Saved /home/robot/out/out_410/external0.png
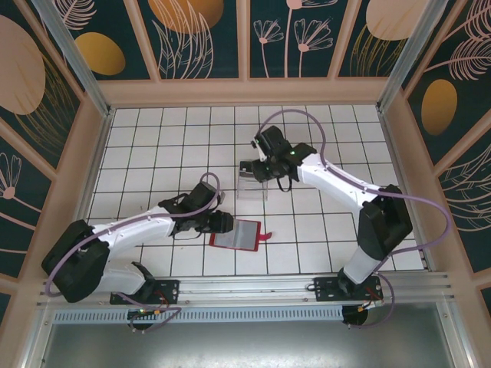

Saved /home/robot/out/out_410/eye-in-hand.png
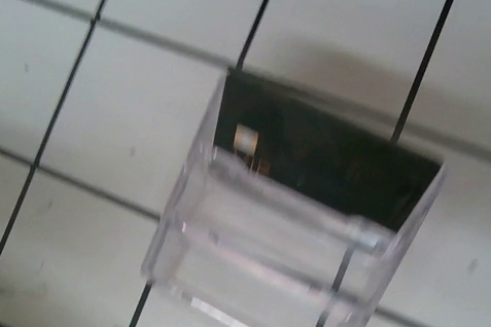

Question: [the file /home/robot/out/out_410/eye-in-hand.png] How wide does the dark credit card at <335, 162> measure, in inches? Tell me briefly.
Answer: Roughly 1.4 inches.

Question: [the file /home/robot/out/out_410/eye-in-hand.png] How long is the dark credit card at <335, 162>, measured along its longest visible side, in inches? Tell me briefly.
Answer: close to 3.6 inches

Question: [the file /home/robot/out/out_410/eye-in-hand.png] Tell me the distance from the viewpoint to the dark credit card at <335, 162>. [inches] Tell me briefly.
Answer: That's 6.8 inches.

